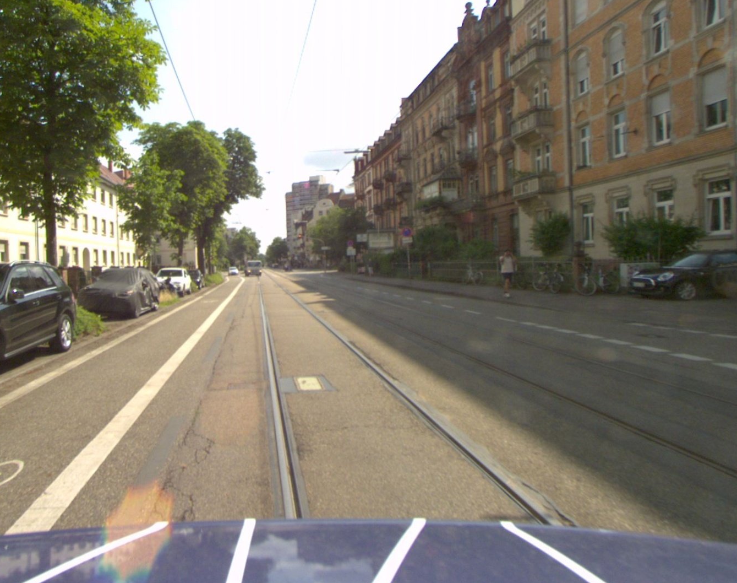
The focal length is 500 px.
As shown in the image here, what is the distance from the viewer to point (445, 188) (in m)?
44.0

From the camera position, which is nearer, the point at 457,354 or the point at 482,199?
the point at 457,354

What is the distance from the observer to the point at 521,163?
115ft

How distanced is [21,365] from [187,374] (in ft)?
11.4

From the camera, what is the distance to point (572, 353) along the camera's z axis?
9.32 metres

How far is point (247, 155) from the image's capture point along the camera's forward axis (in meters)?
40.3

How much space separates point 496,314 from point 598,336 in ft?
13.7

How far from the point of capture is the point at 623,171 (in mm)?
26721

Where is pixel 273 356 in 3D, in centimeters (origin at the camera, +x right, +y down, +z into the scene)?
(-181, 119, 901)

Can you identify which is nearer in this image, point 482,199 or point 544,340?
point 544,340

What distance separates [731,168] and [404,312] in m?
13.9

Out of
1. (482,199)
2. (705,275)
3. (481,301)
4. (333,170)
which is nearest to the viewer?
(705,275)

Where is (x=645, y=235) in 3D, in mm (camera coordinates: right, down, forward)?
(9114, -2008, 20079)

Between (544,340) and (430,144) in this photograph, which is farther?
(430,144)

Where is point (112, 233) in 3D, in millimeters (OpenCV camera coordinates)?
(-25887, -5748, 45708)

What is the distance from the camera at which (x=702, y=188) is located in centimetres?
2287

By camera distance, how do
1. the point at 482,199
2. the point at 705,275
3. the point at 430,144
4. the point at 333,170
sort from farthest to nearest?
the point at 430,144
the point at 482,199
the point at 333,170
the point at 705,275

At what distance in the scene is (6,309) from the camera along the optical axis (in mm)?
6341

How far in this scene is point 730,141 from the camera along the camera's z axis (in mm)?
21525

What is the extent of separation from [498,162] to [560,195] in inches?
317

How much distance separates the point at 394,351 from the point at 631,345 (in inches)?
165

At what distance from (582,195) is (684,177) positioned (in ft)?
21.0

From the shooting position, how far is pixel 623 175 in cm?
2657
